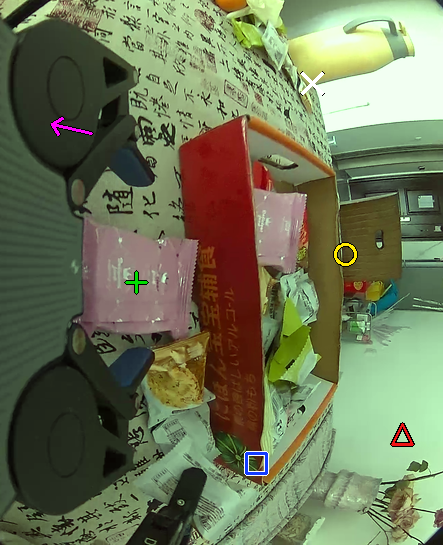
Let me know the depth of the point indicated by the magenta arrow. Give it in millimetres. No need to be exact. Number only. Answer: 43
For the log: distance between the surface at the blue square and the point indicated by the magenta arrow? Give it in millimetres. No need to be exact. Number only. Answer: 263
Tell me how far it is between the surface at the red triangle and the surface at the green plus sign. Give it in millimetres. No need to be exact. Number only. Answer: 1261
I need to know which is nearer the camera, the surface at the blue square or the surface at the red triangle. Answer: surface at the blue square
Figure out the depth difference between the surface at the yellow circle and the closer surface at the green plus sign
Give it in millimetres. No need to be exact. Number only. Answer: 923
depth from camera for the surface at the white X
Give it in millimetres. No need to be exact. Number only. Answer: 470
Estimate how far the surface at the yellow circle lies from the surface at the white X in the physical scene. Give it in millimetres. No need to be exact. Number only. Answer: 798
